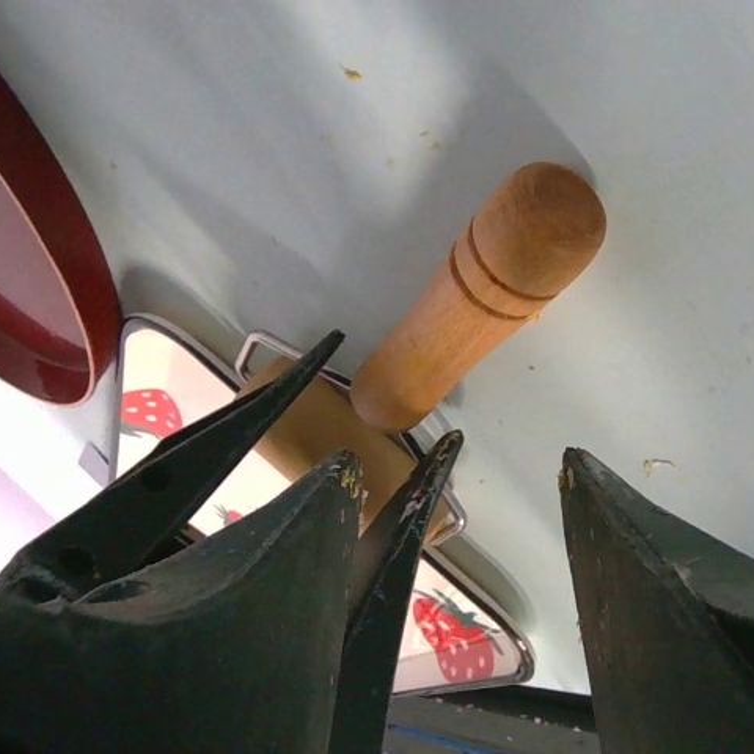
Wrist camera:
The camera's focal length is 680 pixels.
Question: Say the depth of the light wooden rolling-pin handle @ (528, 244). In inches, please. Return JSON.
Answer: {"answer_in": 6.2}

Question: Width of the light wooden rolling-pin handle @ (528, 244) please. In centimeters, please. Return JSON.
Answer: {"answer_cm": 2.5}

